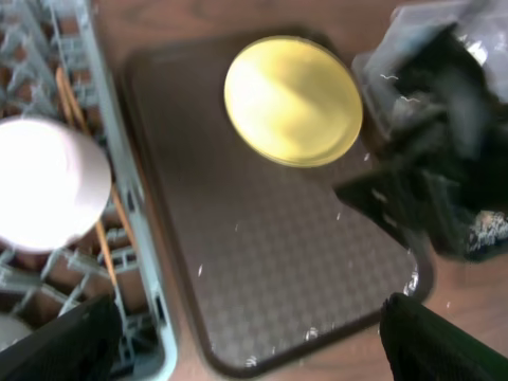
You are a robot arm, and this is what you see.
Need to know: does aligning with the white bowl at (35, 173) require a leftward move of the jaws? Yes.
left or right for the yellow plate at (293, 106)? Right.
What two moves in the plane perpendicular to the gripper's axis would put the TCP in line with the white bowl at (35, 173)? Left by 168 millimeters, down by 35 millimeters.
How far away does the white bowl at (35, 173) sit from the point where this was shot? Around 273 millimeters.
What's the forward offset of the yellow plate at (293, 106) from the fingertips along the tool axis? Around 391 millimeters.
